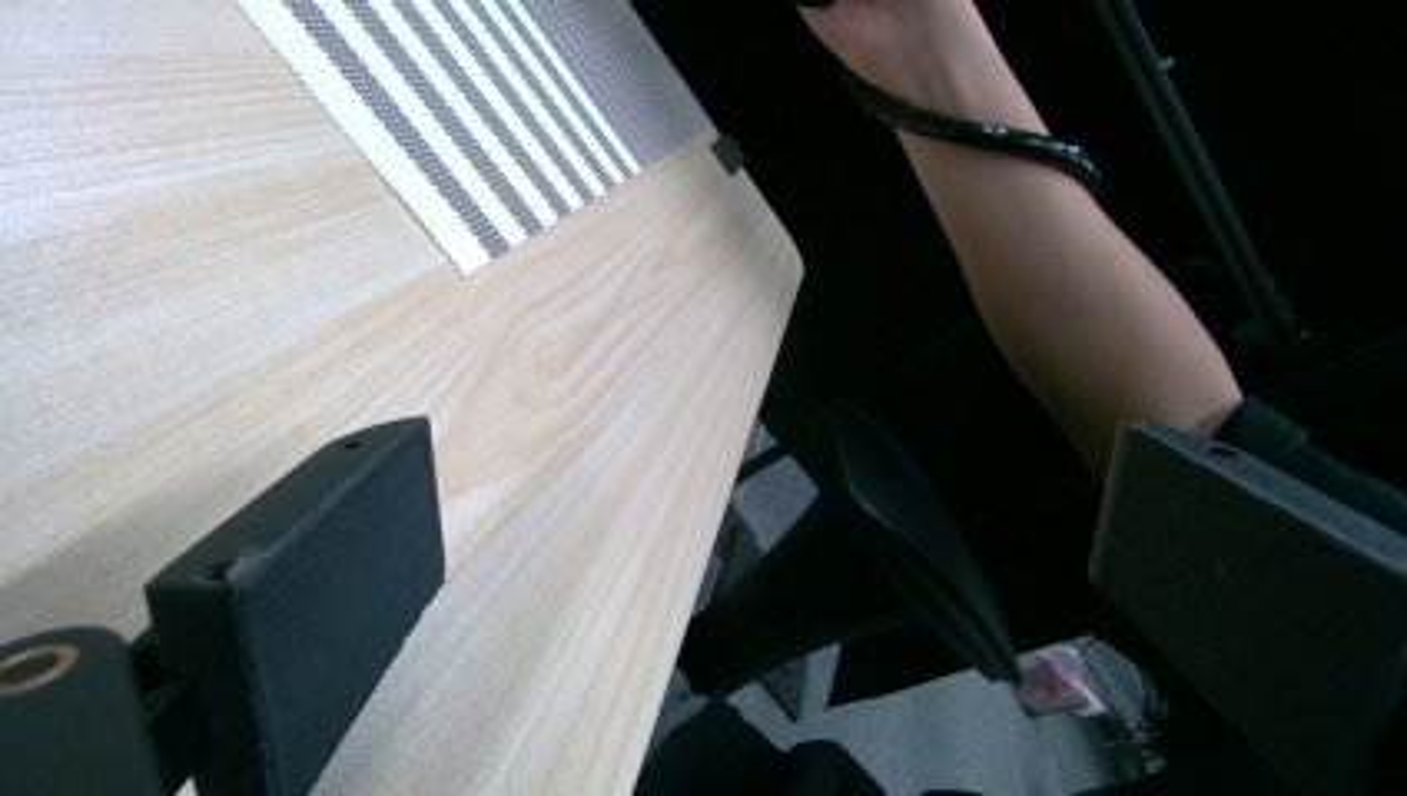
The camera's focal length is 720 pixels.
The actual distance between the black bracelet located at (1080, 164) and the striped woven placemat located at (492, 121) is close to 27.1 cm.
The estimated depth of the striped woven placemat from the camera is 22.4 cm.
